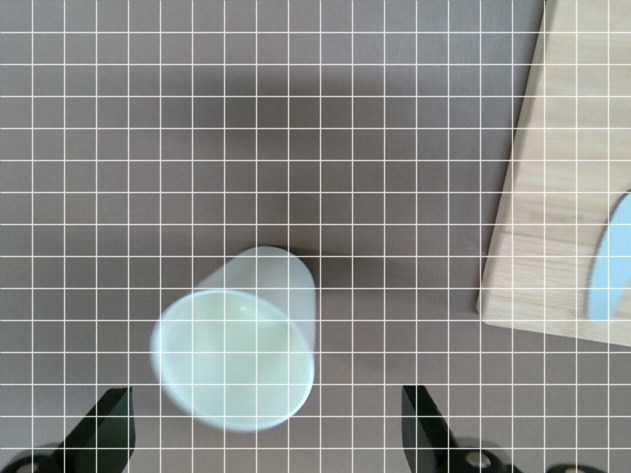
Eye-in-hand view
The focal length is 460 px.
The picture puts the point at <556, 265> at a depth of 9.4 in.
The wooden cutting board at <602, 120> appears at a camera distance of 8.4 in.
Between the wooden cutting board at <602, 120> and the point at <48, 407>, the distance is 15.8 in.
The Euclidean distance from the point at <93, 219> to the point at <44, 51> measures 4.0 in.
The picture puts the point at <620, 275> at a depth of 9.3 in.
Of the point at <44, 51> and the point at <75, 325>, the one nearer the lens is the point at <44, 51>.
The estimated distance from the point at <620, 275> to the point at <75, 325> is 13.0 in.
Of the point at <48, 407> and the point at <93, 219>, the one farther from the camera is the point at <48, 407>.
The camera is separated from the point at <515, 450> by 11.6 in.
